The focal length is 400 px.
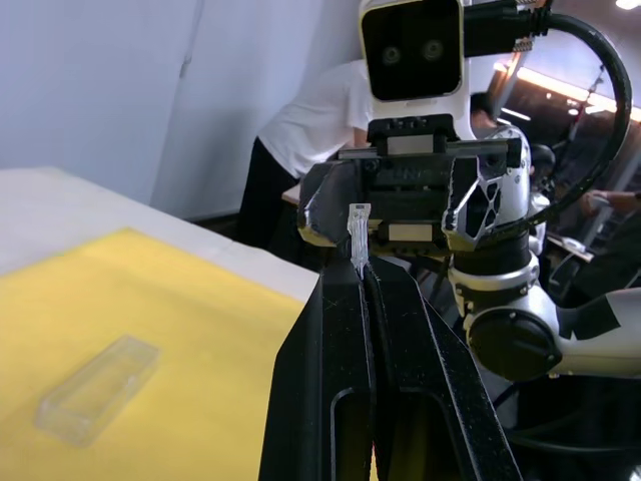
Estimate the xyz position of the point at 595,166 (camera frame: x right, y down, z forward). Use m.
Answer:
(0.138, -0.036, 0.194)

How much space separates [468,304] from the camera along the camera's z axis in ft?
0.981

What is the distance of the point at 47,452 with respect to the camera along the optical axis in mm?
258

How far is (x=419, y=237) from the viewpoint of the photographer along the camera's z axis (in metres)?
0.168

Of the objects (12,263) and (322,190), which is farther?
(12,263)

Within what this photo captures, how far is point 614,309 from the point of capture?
0.970 feet

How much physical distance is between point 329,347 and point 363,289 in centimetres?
1.8

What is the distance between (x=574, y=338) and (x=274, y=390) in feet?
1.018

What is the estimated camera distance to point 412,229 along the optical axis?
0.557 feet

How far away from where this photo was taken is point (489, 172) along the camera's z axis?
0.167 metres

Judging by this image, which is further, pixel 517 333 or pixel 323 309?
pixel 517 333

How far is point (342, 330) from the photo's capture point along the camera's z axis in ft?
0.211

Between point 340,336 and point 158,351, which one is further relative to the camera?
point 158,351

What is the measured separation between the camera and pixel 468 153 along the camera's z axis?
0.161 meters

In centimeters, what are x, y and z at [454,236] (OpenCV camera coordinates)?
(4.8, -0.1, 14.2)

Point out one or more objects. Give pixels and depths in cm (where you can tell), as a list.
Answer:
- small grey translucent fuse (359,228): 10.2 cm
- clear cover (96,388)

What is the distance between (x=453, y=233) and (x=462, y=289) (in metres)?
0.170

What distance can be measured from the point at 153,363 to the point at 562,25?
1.277 feet
